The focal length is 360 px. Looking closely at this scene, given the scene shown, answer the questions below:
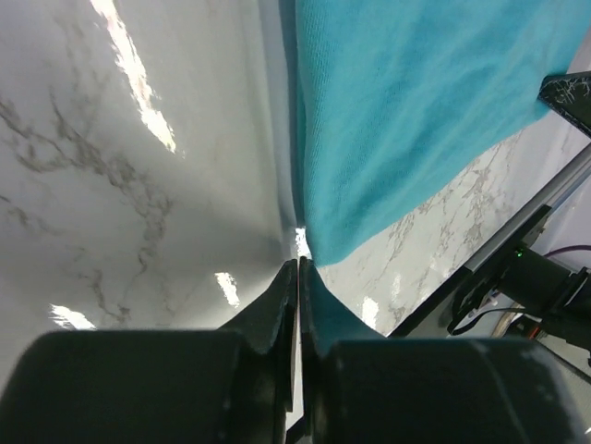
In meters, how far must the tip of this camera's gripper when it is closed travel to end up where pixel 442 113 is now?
0.098

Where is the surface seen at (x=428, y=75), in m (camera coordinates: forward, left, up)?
(0.146, -0.051, 0.060)

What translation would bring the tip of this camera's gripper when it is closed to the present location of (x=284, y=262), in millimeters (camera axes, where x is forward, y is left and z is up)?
(4, 5, 2)

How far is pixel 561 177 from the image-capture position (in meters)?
0.449

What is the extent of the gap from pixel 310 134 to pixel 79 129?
2.64 inches

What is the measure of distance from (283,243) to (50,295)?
0.260 ft

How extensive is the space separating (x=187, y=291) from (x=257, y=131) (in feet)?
0.195

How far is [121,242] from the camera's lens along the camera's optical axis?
99 mm

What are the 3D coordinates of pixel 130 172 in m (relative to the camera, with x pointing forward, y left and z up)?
(0.091, 0.043, 0.013)

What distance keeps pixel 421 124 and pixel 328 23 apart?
0.076 m

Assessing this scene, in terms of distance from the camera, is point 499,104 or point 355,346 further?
point 499,104

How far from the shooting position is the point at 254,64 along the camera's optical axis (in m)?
0.098

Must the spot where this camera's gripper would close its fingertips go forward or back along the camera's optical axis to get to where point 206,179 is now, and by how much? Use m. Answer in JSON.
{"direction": "back", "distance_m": 0.043}

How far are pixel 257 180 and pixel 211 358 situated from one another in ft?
0.300

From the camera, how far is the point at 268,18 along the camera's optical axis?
94mm

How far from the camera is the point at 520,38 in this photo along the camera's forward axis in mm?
175

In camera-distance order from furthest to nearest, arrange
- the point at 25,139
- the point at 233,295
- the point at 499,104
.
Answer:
1. the point at 499,104
2. the point at 233,295
3. the point at 25,139

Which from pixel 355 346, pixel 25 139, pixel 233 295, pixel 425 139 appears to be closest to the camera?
pixel 355 346

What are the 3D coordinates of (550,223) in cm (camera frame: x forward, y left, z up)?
(54.6, -38.0, 0.0)

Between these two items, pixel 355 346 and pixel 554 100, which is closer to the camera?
pixel 355 346

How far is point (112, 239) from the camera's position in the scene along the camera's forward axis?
0.097 m

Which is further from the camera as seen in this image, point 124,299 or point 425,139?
point 425,139

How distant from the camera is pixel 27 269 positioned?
0.282 ft

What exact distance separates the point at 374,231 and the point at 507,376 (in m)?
0.150

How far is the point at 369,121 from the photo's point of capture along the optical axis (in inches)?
5.41

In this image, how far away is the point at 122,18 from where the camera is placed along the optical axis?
73 mm

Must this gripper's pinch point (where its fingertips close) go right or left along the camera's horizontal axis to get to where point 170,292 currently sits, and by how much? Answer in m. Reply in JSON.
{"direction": "left", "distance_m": 0.042}
